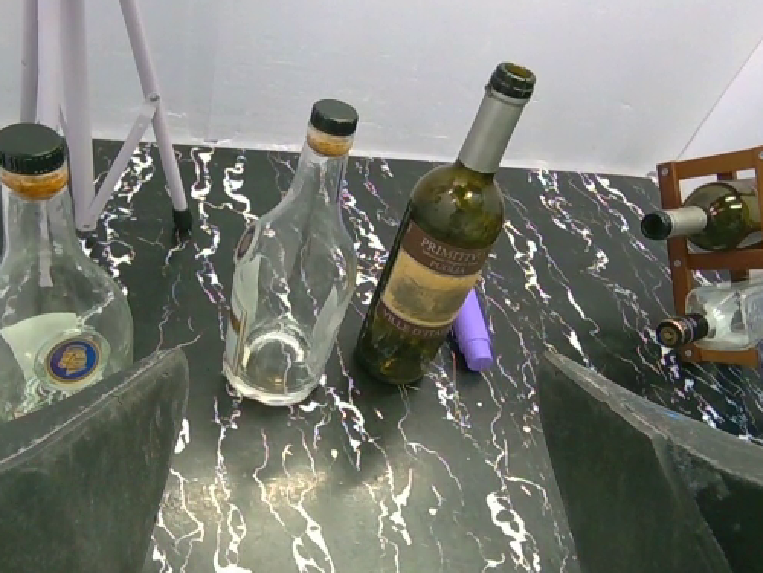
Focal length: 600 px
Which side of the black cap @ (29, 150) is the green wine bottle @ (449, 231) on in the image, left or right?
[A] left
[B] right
[B]
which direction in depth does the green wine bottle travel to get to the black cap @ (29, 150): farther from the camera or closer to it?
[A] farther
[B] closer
[B]
